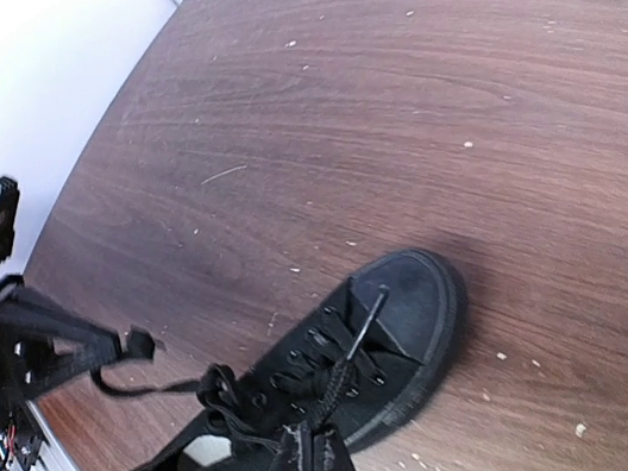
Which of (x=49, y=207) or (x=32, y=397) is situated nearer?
(x=32, y=397)

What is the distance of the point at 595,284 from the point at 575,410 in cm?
7.5

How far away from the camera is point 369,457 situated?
0.224m

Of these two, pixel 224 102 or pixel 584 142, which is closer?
pixel 584 142

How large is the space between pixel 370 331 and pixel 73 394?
0.358 metres

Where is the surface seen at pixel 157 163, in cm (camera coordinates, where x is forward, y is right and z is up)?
(44.9, -18.5, 8.5)

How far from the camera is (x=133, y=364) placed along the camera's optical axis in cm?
34.3

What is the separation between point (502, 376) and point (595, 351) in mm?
58

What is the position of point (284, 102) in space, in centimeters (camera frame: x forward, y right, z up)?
(38.6, -2.9, 13.2)

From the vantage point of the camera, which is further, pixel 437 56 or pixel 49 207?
pixel 49 207

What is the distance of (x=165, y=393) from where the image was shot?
0.313 meters

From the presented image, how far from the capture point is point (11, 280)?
234 mm

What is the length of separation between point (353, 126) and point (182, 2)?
1.830 ft

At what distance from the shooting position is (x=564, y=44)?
266 millimetres

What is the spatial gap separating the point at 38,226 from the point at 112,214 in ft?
0.809

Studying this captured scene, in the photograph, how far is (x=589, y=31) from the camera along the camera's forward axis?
25.9 centimetres

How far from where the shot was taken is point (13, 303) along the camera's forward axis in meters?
0.201

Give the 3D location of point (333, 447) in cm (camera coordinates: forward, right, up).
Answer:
(7.8, 0.4, -4.5)

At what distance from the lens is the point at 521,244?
0.233 metres

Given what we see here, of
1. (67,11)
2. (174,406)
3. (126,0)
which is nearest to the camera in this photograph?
(174,406)

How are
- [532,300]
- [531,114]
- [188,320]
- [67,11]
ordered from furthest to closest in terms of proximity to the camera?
1. [67,11]
2. [188,320]
3. [531,114]
4. [532,300]

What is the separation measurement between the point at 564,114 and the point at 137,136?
0.497 metres

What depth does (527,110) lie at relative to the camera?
0.263 metres
